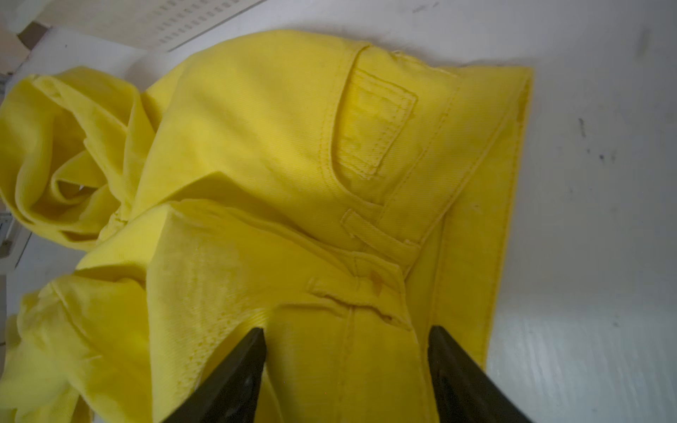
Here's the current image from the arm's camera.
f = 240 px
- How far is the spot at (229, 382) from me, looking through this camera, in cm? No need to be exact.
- 7 cm
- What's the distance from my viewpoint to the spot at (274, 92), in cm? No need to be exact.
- 16 cm
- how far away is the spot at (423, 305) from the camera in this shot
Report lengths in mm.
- 149 mm
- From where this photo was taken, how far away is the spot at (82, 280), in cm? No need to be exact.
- 19 cm
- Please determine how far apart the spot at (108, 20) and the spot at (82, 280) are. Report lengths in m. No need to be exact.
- 0.20 m
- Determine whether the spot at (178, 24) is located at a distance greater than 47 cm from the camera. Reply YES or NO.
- NO
